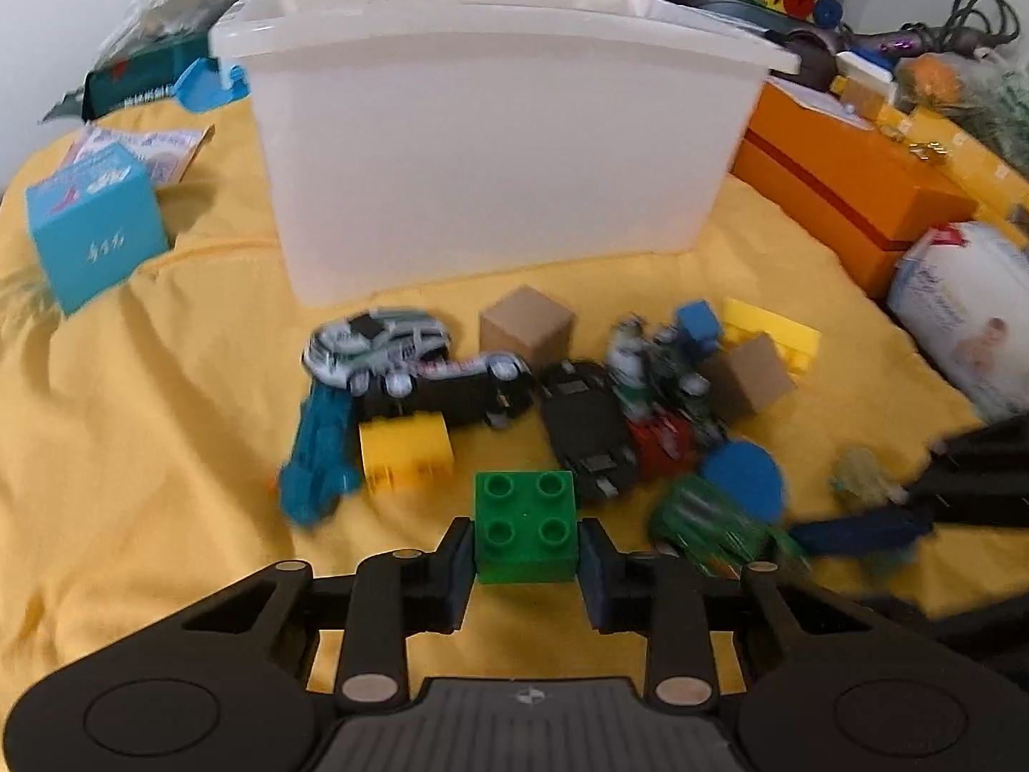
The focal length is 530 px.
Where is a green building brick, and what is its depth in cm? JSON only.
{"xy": [524, 525], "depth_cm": 14.3}
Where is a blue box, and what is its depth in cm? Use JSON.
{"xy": [92, 233], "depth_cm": 20.8}
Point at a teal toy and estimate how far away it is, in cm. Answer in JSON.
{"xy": [316, 451], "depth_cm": 17.5}
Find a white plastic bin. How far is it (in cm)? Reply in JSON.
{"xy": [491, 141], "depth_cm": 20.0}
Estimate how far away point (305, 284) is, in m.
0.23
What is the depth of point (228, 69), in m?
0.15
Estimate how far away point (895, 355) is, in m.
0.26
